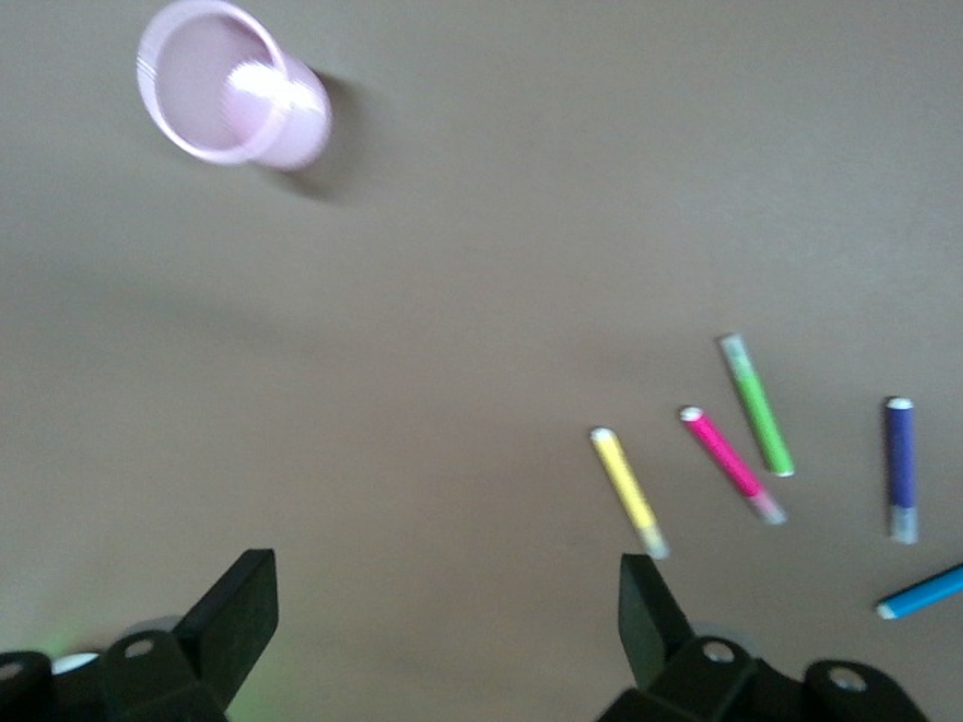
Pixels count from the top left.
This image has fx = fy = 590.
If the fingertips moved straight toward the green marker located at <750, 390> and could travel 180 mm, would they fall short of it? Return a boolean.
True

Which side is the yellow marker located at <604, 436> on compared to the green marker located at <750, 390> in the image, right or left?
Left.

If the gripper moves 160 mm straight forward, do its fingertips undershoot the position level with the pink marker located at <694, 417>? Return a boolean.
True

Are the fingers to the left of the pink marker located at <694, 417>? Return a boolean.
True

